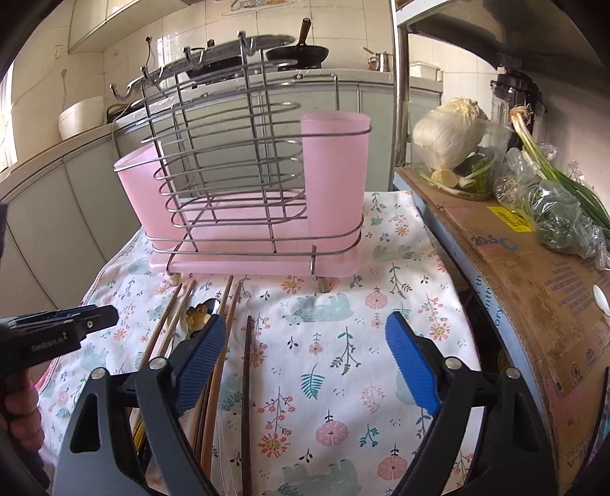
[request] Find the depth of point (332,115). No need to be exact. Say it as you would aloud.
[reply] seventeen centimetres
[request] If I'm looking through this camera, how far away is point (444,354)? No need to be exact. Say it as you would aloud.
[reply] seventeen centimetres
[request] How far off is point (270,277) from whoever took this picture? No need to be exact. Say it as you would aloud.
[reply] twenty-six centimetres
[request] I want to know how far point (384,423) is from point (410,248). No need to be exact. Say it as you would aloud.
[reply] twenty-one centimetres
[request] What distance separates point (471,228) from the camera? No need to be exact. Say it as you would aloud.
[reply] twenty-seven centimetres
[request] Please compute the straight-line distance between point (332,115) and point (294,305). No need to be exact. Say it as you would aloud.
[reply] eighteen centimetres
